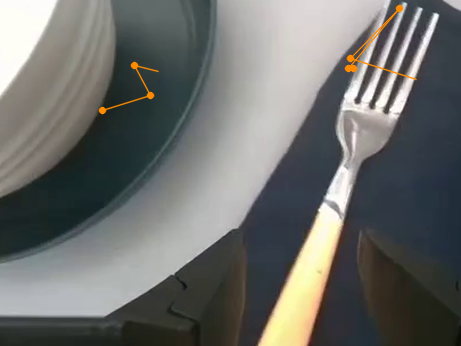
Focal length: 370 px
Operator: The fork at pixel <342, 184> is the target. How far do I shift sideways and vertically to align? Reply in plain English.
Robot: You'd go 0.019 m right and 0.001 m up.
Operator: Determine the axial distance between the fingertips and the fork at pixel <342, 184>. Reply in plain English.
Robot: 0.042 m forward.
